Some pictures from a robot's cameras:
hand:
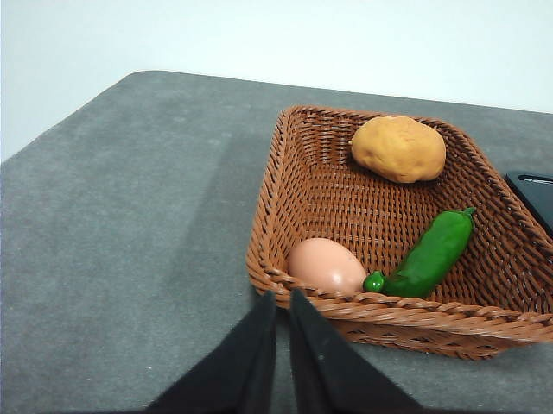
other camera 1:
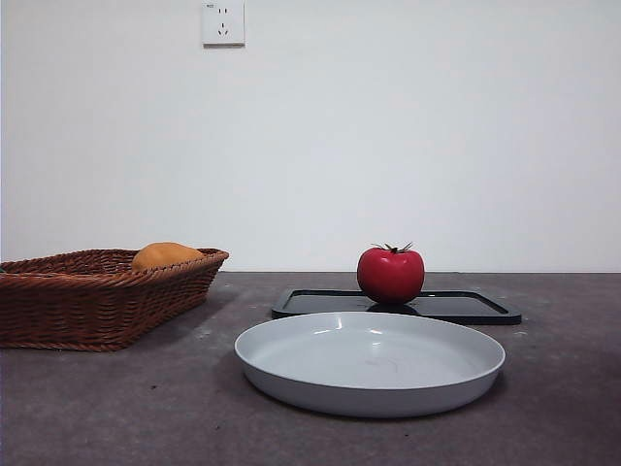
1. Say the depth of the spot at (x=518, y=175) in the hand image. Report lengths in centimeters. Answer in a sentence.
The distance between the camera and the spot at (x=518, y=175) in the hand image comes out to 46.8 centimeters.
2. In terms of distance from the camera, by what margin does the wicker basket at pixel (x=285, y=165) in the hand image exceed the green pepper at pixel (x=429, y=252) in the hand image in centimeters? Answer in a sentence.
The wicker basket at pixel (x=285, y=165) in the hand image sits deeper in the scene than the green pepper at pixel (x=429, y=252) in the hand image, by 5.0 centimeters.
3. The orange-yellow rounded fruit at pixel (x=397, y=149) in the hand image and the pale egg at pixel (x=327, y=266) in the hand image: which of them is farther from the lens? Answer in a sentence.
Of the orange-yellow rounded fruit at pixel (x=397, y=149) in the hand image and the pale egg at pixel (x=327, y=266) in the hand image, the more remote from the camera is the orange-yellow rounded fruit.
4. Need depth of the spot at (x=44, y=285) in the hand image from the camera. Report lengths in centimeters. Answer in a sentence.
The distance from the camera to the spot at (x=44, y=285) in the hand image is 26.6 centimeters.
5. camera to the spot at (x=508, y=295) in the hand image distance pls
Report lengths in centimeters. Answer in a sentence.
The spot at (x=508, y=295) in the hand image appears at a camera distance of 25.9 centimeters.
